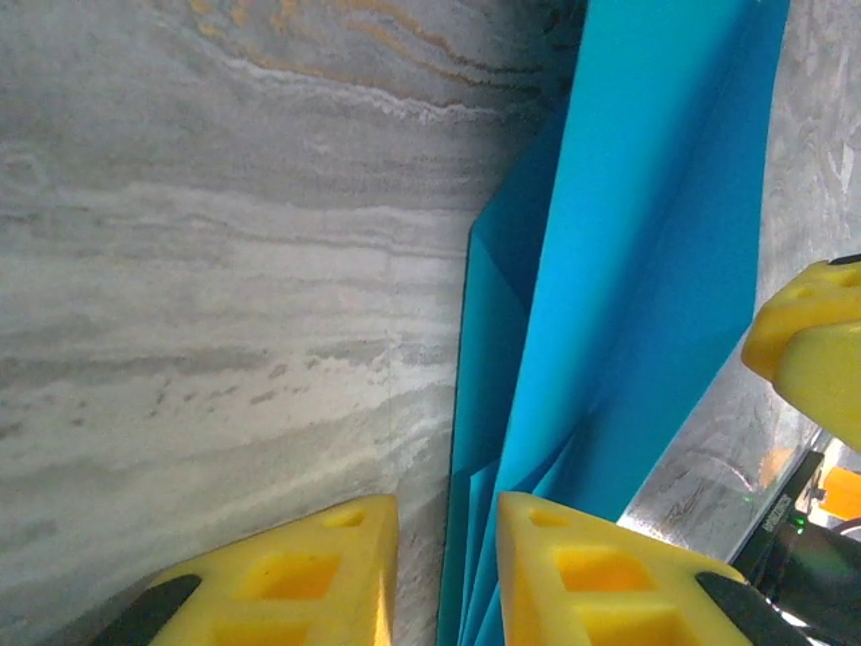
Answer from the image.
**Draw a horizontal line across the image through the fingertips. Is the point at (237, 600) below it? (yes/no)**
Yes.

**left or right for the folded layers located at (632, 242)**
Right for the folded layers located at (632, 242).

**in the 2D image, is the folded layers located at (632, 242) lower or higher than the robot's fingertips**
Higher.

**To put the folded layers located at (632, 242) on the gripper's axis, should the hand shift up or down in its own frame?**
Up.

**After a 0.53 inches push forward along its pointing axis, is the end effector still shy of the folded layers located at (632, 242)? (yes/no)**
Yes.

